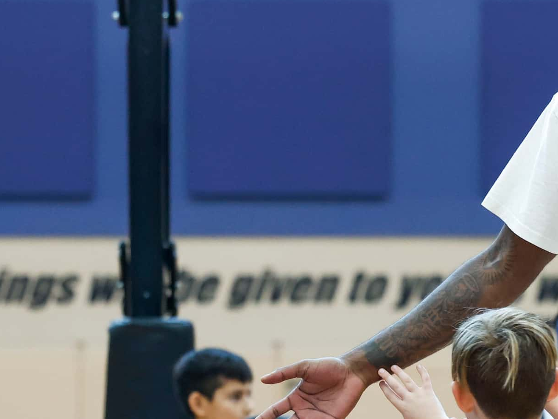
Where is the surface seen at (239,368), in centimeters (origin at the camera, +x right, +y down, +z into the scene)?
(-17, 66, 1182)

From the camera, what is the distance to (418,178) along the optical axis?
55.7ft

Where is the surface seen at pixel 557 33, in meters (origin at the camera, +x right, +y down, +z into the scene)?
(1.65, -1.04, 16.92)

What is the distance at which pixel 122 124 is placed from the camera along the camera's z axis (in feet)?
55.6

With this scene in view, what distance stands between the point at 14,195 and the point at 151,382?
5502 millimetres

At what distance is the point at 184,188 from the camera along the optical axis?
17.0m

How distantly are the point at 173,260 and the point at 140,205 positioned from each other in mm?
287

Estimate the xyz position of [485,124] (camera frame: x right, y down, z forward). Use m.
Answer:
(1.23, -0.50, 16.95)

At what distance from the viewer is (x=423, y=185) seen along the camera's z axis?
55.7 feet

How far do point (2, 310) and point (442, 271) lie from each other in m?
2.63

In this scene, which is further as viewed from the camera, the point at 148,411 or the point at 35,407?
the point at 35,407

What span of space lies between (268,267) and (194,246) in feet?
1.50

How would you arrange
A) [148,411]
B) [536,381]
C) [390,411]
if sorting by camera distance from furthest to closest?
[390,411] → [148,411] → [536,381]

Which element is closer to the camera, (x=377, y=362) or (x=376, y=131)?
(x=377, y=362)

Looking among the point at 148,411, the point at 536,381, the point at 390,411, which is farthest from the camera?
the point at 390,411

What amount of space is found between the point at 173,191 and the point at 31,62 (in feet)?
3.74

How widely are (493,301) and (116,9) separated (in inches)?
423

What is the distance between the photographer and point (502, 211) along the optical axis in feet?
18.4

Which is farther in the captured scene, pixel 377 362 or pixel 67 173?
pixel 67 173

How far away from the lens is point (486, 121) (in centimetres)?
1695

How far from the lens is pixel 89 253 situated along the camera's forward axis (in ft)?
55.6

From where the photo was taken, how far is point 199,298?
1693 centimetres

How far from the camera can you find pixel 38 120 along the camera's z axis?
1687 centimetres
